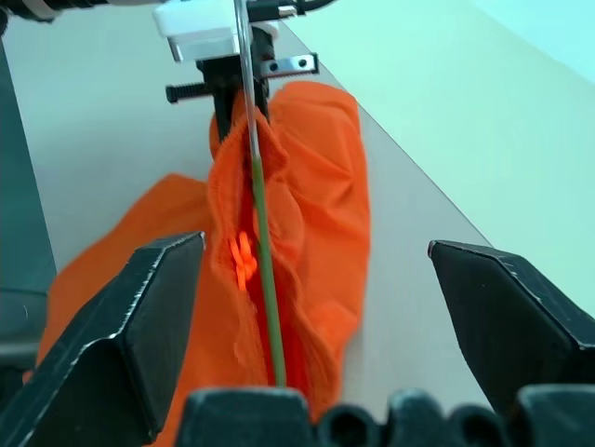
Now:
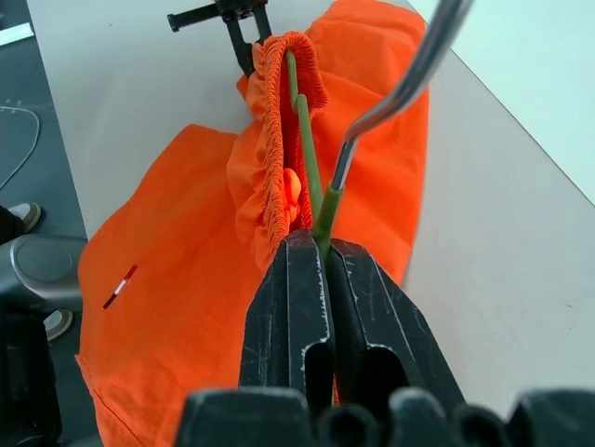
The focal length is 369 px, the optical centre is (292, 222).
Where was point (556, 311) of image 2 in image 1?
hidden
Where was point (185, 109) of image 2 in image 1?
[165, 160]
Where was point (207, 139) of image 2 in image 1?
[184, 185]
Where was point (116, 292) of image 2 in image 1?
hidden
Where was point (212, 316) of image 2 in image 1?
hidden
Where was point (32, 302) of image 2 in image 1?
out of view
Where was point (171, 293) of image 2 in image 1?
hidden
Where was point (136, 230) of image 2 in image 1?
[114, 258]
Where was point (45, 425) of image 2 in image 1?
out of view
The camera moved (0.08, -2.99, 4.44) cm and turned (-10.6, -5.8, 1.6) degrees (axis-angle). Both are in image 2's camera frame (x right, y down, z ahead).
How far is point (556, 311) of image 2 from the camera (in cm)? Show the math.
In image 1: hidden, so can't triangulate
Depth ≈ 25.7 cm
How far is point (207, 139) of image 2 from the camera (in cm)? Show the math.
In image 1: (184, 185)
Lens distortion: small
Without the rotation = (184, 185) rotated by (10.6, 5.8, -1.6) degrees = (219, 118)
Disparity in y = 118 - 139 = -21 px
Pixels from centre = 118 - 222 = -104 px
Depth = (focal length × move down - pixels from centre × move ahead) / disparity = (369 × (-2.99) - (-104) × 4.44) / (-21) = (-1103.31 - (-461.76)) / (-21) = -641.55 / (-21) = 30.5 cm
